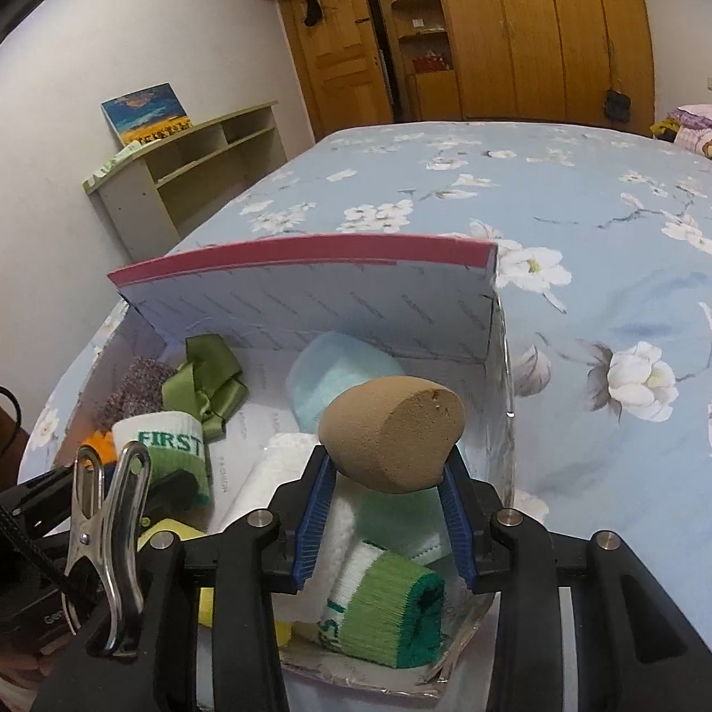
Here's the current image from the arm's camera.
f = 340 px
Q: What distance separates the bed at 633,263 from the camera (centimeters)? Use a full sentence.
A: The bed at 633,263 has a depth from the camera of 25.0 centimeters.
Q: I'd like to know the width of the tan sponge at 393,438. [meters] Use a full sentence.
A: The physical width of the tan sponge at 393,438 comes out to 0.044 meters.
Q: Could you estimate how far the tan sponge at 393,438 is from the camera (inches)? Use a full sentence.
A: Along the camera's viewing axis, the tan sponge at 393,438 is 3.8 inches out.
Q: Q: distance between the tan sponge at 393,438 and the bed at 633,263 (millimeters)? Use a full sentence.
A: Measured point to point, the tan sponge at 393,438 and the bed at 633,263 are 306 millimeters apart.
